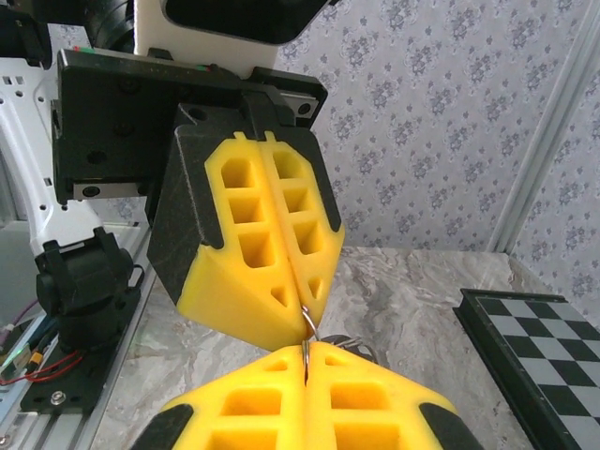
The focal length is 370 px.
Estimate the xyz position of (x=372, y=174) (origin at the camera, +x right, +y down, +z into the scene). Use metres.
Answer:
(0.144, -0.102, 0.740)

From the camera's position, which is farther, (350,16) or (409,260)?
(409,260)

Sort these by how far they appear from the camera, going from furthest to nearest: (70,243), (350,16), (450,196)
(450,196) > (350,16) > (70,243)

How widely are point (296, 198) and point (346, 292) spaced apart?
0.51m

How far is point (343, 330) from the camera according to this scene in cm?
53.1

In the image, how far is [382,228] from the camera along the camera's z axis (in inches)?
31.61

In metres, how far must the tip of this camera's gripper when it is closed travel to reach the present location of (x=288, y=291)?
0.02

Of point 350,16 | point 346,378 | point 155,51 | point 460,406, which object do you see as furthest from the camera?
point 350,16

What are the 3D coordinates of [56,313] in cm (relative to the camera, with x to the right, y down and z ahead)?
(-25.8, 9.3, 38.3)

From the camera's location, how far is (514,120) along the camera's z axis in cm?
71.8

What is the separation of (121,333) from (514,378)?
495 mm

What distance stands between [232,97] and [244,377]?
9.1cm

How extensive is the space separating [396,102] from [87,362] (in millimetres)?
628

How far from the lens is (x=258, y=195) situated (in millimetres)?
109

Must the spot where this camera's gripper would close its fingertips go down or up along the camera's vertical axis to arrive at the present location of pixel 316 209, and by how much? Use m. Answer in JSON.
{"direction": "up", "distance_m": 0.041}

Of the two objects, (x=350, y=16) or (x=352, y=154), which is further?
(x=352, y=154)

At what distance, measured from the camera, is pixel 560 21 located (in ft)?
2.10

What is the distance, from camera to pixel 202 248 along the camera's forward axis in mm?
95

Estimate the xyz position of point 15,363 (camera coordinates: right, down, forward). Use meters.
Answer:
(-0.326, 0.158, 0.414)

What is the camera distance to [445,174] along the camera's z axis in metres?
0.76

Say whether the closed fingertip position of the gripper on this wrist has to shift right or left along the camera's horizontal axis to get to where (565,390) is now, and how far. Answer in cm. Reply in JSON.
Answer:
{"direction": "right", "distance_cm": 31.0}

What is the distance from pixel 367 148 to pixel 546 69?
1.183 ft

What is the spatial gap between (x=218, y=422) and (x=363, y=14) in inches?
26.46

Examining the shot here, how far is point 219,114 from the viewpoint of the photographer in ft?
0.39

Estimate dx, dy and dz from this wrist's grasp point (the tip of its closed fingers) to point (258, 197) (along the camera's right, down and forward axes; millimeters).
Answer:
(-14, -44, 15)

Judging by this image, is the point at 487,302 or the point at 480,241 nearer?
the point at 487,302

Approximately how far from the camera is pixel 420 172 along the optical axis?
749 millimetres
